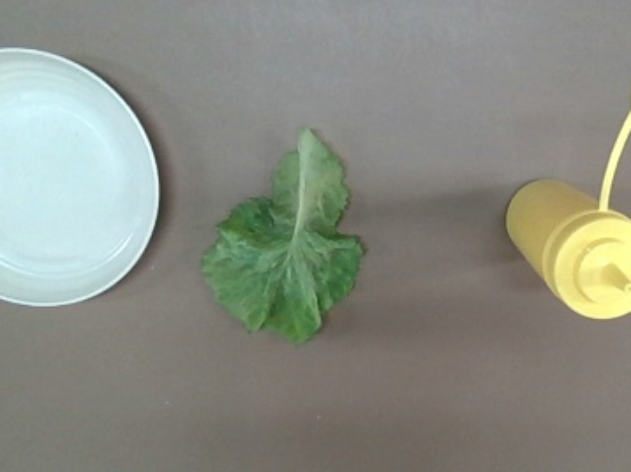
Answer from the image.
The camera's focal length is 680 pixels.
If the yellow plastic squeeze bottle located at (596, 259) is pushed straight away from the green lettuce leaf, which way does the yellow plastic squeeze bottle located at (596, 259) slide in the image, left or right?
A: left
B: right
B
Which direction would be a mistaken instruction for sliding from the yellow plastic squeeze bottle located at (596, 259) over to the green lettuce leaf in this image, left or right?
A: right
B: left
A
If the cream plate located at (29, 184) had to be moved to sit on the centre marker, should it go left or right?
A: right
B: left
A
